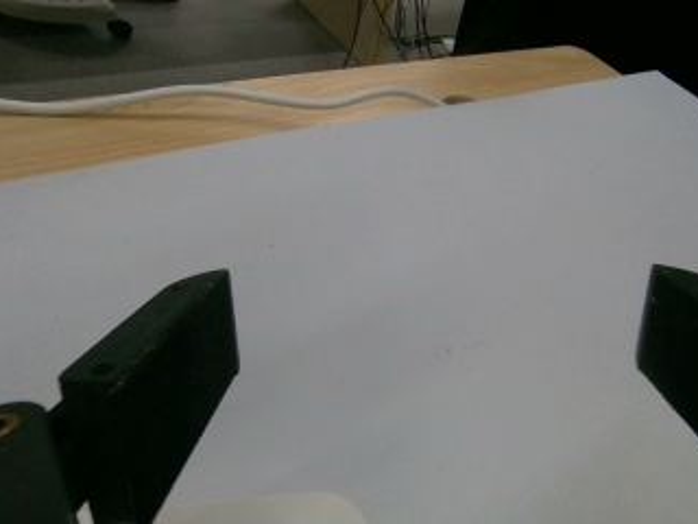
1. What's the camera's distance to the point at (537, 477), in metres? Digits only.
0.183
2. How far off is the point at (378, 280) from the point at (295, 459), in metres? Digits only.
0.094
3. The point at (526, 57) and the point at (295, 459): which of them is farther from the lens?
point at (526, 57)
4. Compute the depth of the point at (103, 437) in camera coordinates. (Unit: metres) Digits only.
0.064
